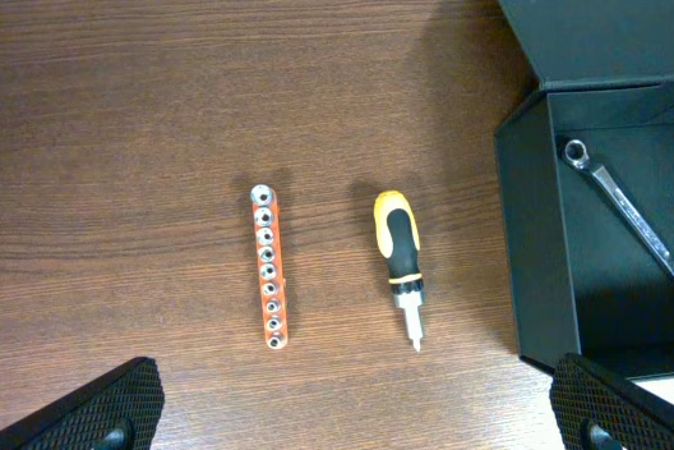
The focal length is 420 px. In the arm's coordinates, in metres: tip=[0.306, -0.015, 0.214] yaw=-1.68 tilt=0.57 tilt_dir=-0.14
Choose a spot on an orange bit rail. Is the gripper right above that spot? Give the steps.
Orange bit rail: pixel (269, 266)
Spot straight below the gripper: (351, 309)
Error right in the image ≈ -0.060 m
Error up in the image ≈ 0.031 m
Image right, in the arm's axes = (cos(yaw), sin(yaw)) = (cos(-1.68), sin(-1.68)) = (-0.109, -0.994)
Image up, in the arm's axes = (-sin(yaw), cos(yaw)) = (0.994, -0.109)
Move = error right · image right + error up · image up = -0.060 · (-0.109, -0.994) + 0.031 · (0.994, -0.109) = (0.037, 0.056) m
Target = tip + move = (0.306, -0.015) + (0.037, 0.056) = (0.343, 0.041) m
Distance to move = √(0.037² + 0.056²) = 0.067 m
Lined up (within 0.02 m)? 0.067 ≥ 0.02, so no
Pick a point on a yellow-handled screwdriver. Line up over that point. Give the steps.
Yellow-handled screwdriver: pixel (400, 261)
Spot straight below the gripper: (351, 309)
Error right in the image ≈ 0.034 m
Error up in the image ≈ 0.036 m
Image right, in the arm's axes = (cos(yaw), sin(yaw)) = (cos(-1.68), sin(-1.68)) = (-0.109, -0.994)
Image up, in the arm's axes = (-sin(yaw), cos(yaw)) = (0.994, -0.109)
Move = error right · image right + error up · image up = 0.034 · (-0.109, -0.994) + 0.036 · (0.994, -0.109) = (0.032, -0.038) m
Target = tip + move = (0.306, -0.015) + (0.032, -0.038) = (0.338, -0.053) m
Distance to move = √(0.032² + (-0.038)²) = 0.050 m
Lined up already (within 0.02 m)? 0.050 ≥ 0.02, so no
